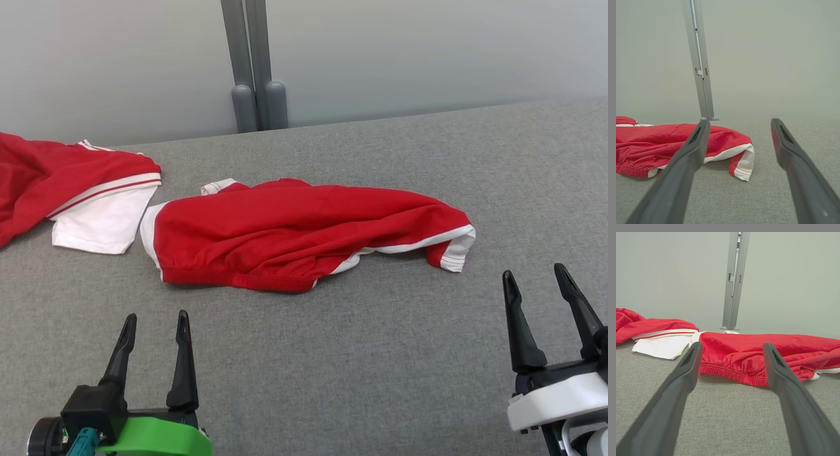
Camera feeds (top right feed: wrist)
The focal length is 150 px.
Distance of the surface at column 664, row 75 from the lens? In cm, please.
79.2 centimeters.
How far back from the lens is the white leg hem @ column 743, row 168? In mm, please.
274 millimeters.
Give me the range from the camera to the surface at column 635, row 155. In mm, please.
301 millimeters.
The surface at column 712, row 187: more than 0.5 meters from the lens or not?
No.
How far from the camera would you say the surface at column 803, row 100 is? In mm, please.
742 millimeters.
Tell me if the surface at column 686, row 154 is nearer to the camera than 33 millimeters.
No.
